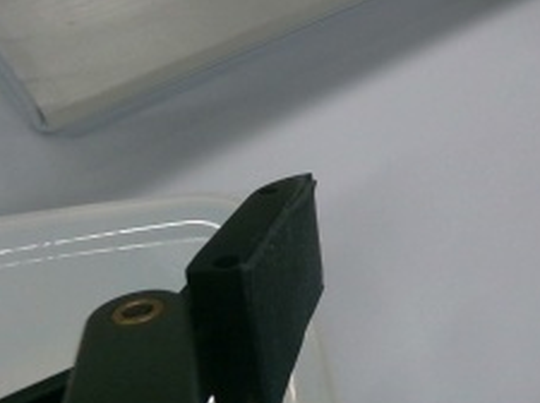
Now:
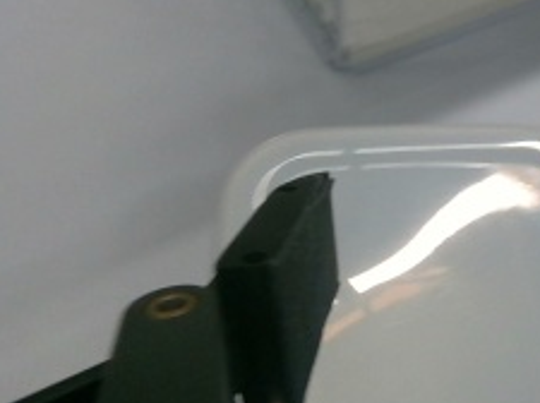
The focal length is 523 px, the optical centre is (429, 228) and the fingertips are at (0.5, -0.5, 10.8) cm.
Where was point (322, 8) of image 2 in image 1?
[11, 65]
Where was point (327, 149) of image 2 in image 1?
[19, 244]
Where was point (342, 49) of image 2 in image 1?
[39, 111]
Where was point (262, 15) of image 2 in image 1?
out of view
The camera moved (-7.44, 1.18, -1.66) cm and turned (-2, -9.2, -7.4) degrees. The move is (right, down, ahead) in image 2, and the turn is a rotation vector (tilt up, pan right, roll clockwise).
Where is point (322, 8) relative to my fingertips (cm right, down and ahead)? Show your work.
Match in image 1: (11, 65)
Lens distortion: small
With the camera's turn undone = (11, 65) rotated by (2, 9.2, 7.4) degrees = (152, 19)
Shift in x = 152 - 322 = -170 px
Pixels from centre = 152 - 429 = -277 px
Depth = (focal length * move right - pixels from centre * move ahead) / shift = (523 * (-7.44) - (-277) * (-1.66)) / (-170) = (-3891.12 - 459.82) / (-170) = -4350.94 / (-170) = 25.6 cm
Right of the camera = (x - centre x) * depth / focal length = (322 - 429) * 25.6 / 523 = -5.2 cm
Down from the camera = (y - centre y) * depth / focal length = (8 - 228) * 25.6 / 523 = -10.8 cm
Offset = (right, down, depth) - fingertips = (-5.2, -10.8, 25.6) - (0.5, -0.5, 10.8) = (-5.7, -10.3, 14.8) cm
Would closing now pinch that exact spot? no
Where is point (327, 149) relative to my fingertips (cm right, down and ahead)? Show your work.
Match in image 1: (19, 244)
Lens distortion: small
With the camera's turn undone = (19, 244) rotated by (2, 9.2, 7.4) degrees = (142, 182)
Shift in x = 142 - 327 = -185 px
Pixels from centre = 142 - 429 = -287 px
Depth = (focal length * move right - pixels from centre * move ahead) / shift = (523 * (-7.44) - (-287) * (-1.66)) / (-185) = (-3891.12 - 476.42) / (-185) = -4367.54 / (-185) = 23.6 cm
Right of the camera = (x - centre x) * depth / focal length = (327 - 429) * 23.6 / 523 = -4.6 cm
Down from the camera = (y - centre y) * depth / focal length = (149 - 228) * 23.6 / 523 = -3.6 cm
Offset = (right, down, depth) - fingertips = (-4.6, -3.6, 23.6) - (0.5, -0.5, 10.8) = (-5.1, -3.1, 12.8) cm
Would closing now pinch that exact spot? no
